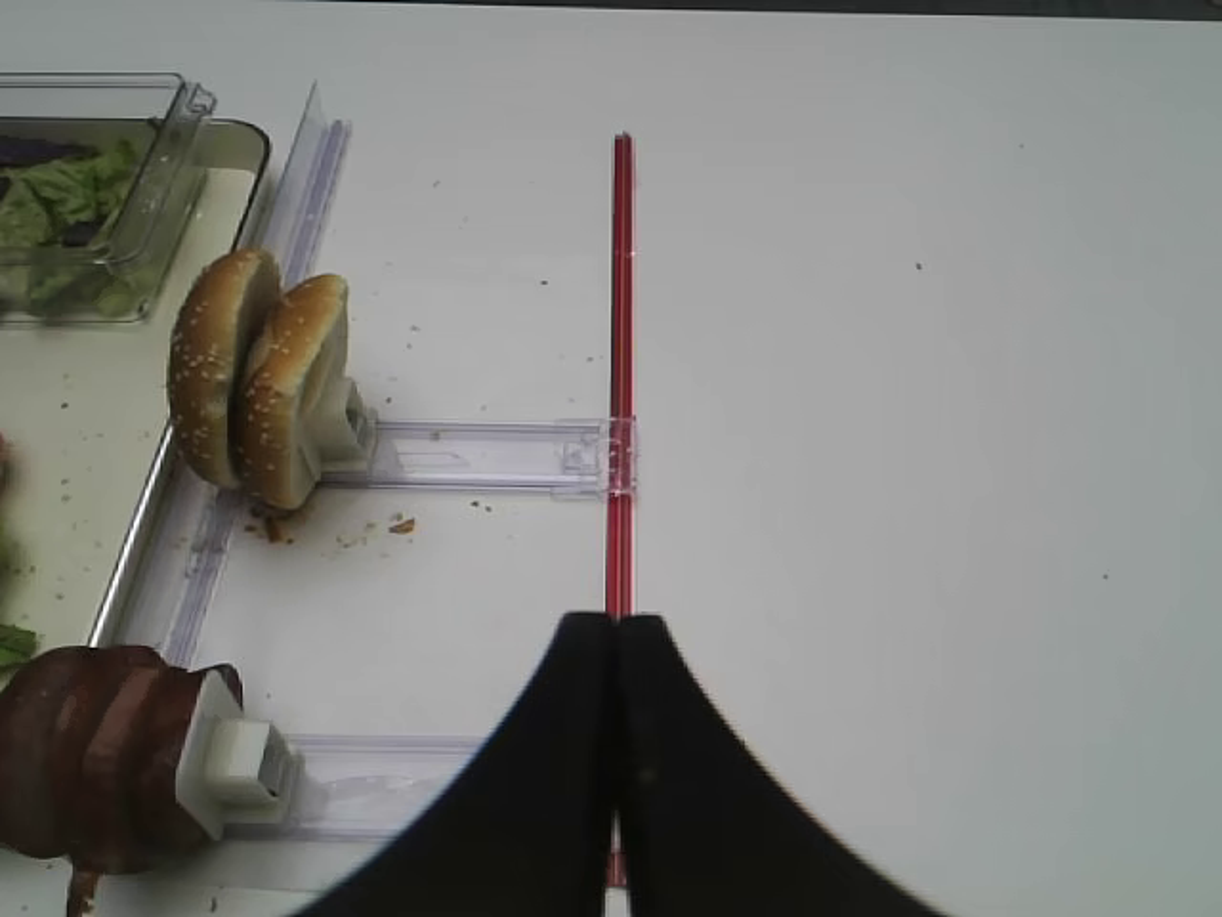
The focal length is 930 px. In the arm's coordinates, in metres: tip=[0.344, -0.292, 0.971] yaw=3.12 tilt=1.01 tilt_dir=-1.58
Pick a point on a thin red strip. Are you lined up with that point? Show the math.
Thin red strip: pixel (621, 344)
Going straight down, the gripper lands at: (627, 912)
Offset right in the image ≈ -0.001 m
Offset up in the image ≈ 0.236 m
Image right, in the arm's axes = (cos(yaw), sin(yaw)) = (cos(3.12), sin(3.12)) = (-1.000, 0.022)
Image up, in the arm's axes = (-sin(yaw), cos(yaw)) = (-0.022, -1.000)
Move = offset right * image right + offset up * image up = -0.001 * (-1.000, 0.022) + 0.236 * (-0.022, -1.000) = (-0.004, -0.236) m
New position = tip + move = (0.344, -0.292) + (-0.004, -0.236) = (0.340, -0.528) m
Distance to move = sqrt((-0.004)^2 + (-0.236)^2) = 0.236 m
Lined up (within 0.02 m)? 0.236 >= 0.02, so no
